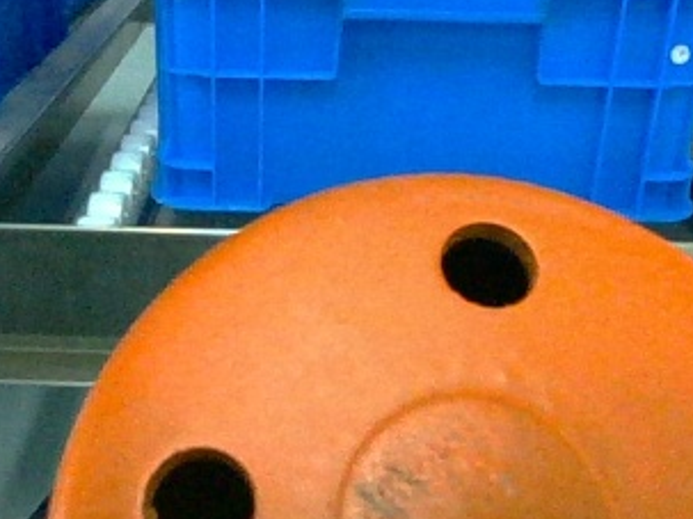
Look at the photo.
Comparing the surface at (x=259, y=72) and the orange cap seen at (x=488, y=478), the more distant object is the surface at (x=259, y=72).
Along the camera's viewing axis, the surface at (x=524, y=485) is 70 millimetres out.
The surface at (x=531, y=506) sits 69 millimetres from the camera.
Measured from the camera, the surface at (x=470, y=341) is 75 millimetres away.
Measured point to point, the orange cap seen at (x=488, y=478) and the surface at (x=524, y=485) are 3 millimetres apart.
